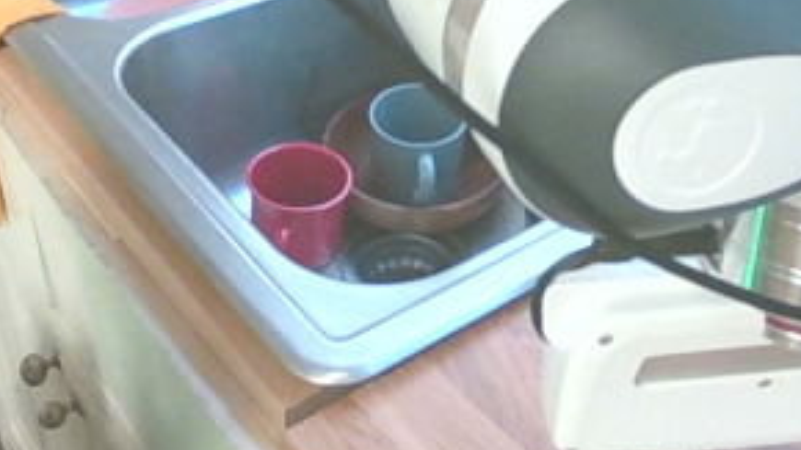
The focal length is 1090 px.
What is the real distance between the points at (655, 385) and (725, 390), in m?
0.03
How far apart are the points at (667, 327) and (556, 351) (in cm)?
4.4
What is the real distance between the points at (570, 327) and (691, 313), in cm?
4.3
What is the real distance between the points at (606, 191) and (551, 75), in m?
0.04
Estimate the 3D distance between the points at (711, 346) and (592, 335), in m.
0.04
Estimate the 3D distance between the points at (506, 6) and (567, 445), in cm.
19.5
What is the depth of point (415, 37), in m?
0.37
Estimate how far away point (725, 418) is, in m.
0.41
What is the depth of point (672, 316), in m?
0.38
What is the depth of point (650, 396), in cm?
40.1
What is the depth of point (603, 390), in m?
0.40
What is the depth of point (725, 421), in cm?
40.8
